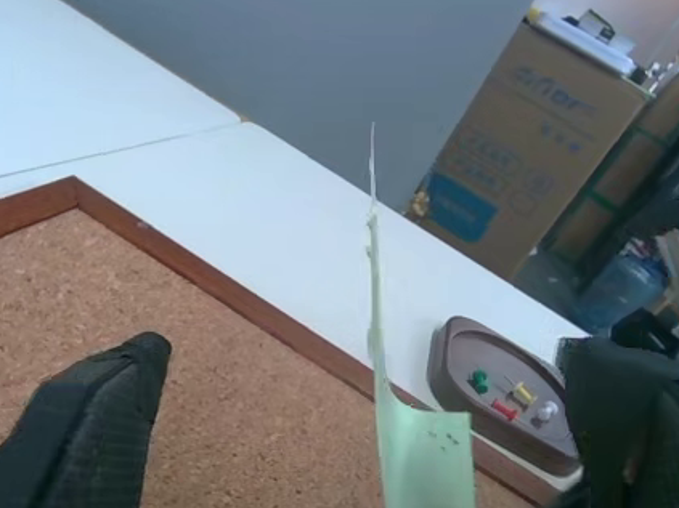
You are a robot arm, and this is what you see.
1. Guess how far the tray @ (503, 399) is from the lens. [cm]
32.3 centimetres
2. Tell me how far into the scene pixel (617, 92) sits, measured from the camera. [cm]
124.9 centimetres
3. Nearer to camera: pixel (639, 459), or pixel (130, 310)?
pixel (639, 459)
4. What is the depth separation between pixel (48, 233) and pixel (588, 93), the farther of the two? [cm]
101.0 centimetres
5. Not the pixel distance, the real one: how far is the tray @ (503, 399) from pixel (193, 491)? [cm]
19.1 centimetres
